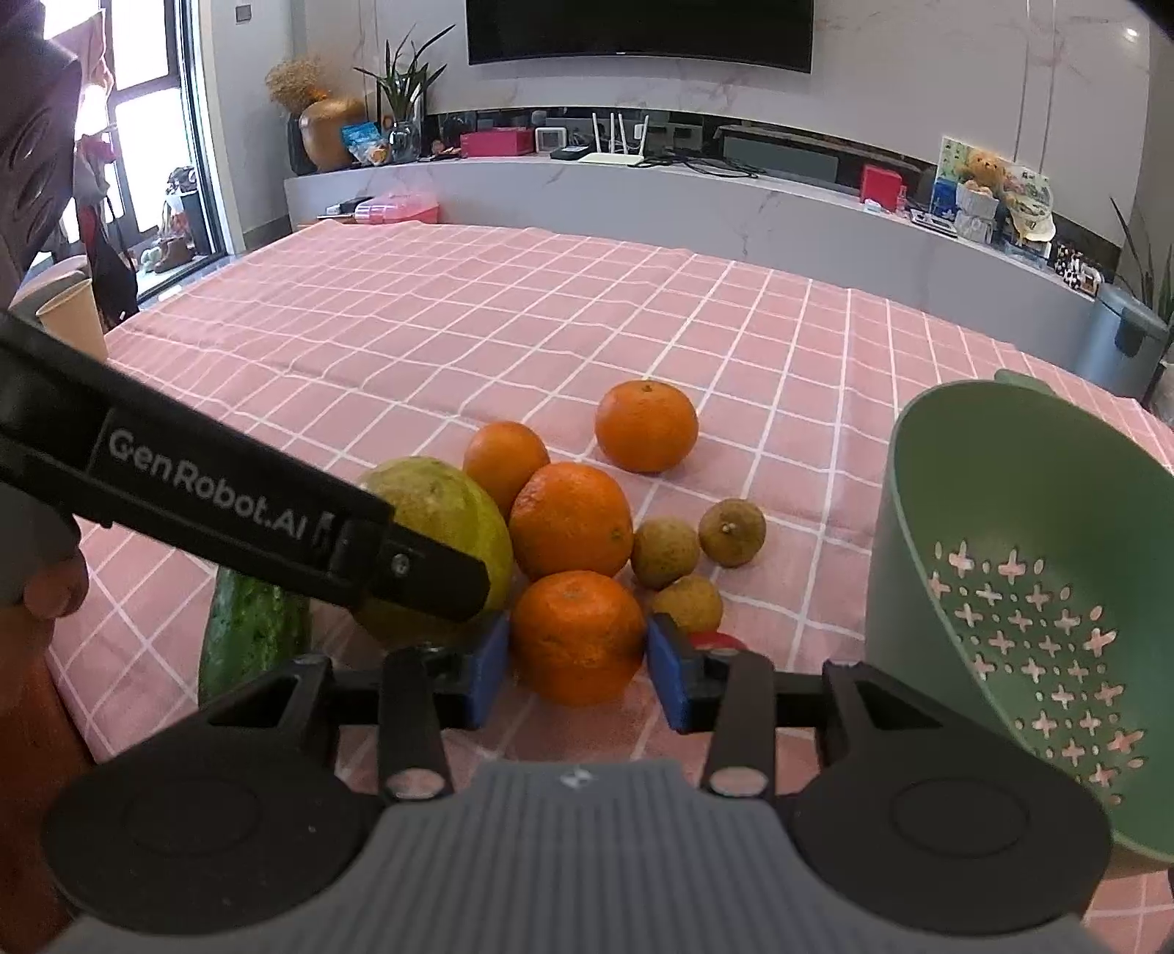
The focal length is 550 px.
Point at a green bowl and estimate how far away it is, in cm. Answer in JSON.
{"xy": [1021, 577], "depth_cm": 19.4}
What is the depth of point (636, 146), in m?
1.594
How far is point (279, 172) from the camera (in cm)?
219.0
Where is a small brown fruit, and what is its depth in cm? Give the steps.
Pixel: (731, 531)
Edges: (708, 556), (757, 507)
Size in pixels = sqrt((757 - 708)**2 + (556 - 507)**2) = 69 px
True size ~ 2.7 cm
Depth = focal length * true size / size in pixels = 550 * 2.7 / 69 = 21.5 cm
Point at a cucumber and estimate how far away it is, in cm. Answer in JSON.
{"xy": [258, 624], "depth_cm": 15.2}
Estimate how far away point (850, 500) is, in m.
0.236
